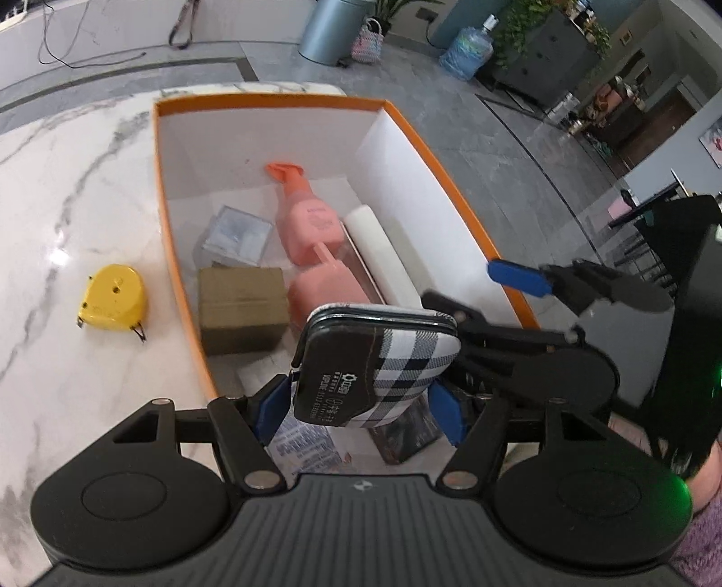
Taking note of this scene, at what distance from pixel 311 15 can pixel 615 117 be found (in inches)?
170.95

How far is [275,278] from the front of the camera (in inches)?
8.68

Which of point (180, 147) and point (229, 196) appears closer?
point (180, 147)

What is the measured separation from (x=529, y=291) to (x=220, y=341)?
21.3 centimetres

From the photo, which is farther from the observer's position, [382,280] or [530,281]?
[382,280]

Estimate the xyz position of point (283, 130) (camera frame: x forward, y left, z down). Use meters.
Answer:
(0.263, 0.070, -0.150)

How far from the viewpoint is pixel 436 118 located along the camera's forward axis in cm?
146.0

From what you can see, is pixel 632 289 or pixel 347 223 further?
pixel 347 223

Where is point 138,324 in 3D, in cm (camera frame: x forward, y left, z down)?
(21.2, 16.9, 1.7)

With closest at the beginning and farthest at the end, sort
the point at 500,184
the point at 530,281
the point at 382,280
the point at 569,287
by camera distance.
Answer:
the point at 569,287, the point at 530,281, the point at 382,280, the point at 500,184

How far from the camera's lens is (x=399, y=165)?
0.992 feet

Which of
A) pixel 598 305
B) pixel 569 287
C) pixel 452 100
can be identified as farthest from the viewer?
pixel 452 100

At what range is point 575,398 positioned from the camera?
0.110 meters

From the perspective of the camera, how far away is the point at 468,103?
70.31 inches

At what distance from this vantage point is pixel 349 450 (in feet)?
0.815

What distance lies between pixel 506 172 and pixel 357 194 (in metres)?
1.471

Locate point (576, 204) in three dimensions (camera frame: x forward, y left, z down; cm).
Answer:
(183.9, -140.9, -64.0)

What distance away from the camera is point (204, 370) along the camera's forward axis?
4.97 inches

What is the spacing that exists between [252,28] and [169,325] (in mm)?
1621

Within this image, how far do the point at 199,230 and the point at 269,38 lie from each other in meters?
1.574

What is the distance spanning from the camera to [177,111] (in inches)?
7.49

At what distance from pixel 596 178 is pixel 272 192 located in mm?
3434

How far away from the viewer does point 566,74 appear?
2.164 metres
